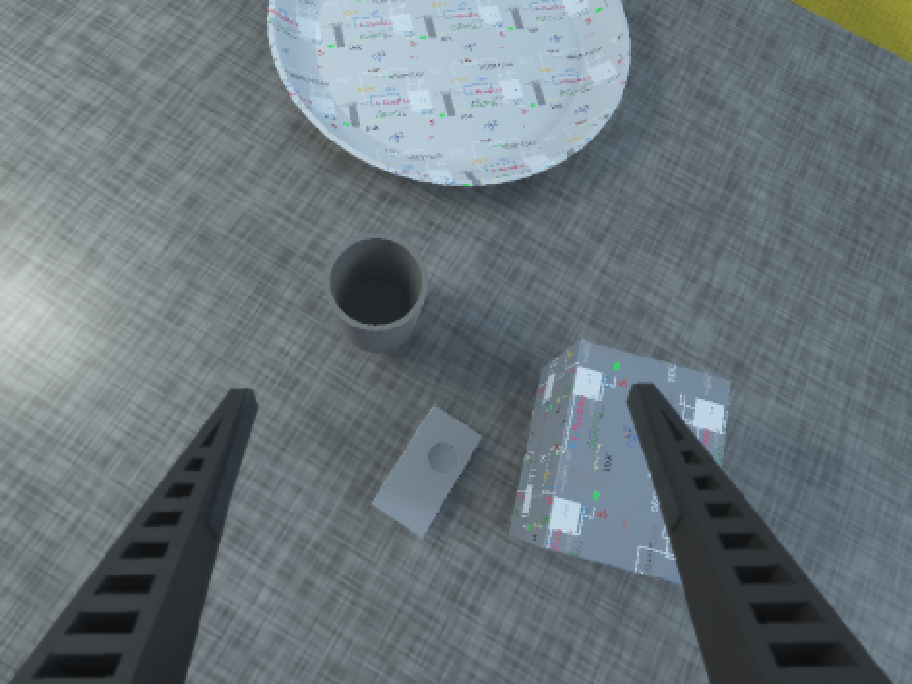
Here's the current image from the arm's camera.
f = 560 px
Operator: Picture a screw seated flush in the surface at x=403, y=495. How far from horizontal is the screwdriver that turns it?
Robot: approx. 90 degrees
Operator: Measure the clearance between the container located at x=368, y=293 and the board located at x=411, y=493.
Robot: approx. 4.4 centimeters
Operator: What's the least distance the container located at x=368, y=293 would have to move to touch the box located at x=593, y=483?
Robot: approx. 8.6 centimeters
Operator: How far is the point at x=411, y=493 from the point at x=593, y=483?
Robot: approx. 11.2 centimeters
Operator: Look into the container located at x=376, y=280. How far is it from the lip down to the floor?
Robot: approx. 5.9 centimeters
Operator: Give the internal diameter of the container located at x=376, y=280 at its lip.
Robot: approx. 5.1 centimeters
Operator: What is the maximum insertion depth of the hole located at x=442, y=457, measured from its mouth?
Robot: approx. 0.4 centimeters
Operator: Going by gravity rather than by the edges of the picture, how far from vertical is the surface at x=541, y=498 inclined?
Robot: approx. 0 degrees
